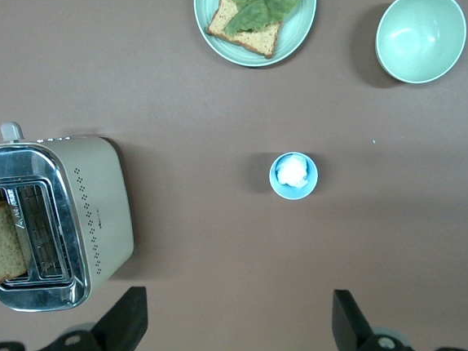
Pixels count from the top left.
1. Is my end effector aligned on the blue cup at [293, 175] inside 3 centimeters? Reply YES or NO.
NO
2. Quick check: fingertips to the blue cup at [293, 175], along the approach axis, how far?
Around 39.1 centimeters to go.
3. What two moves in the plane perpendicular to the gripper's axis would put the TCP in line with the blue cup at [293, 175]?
The gripper should go 6.8 centimeters to the right and 4.8 centimeters up.
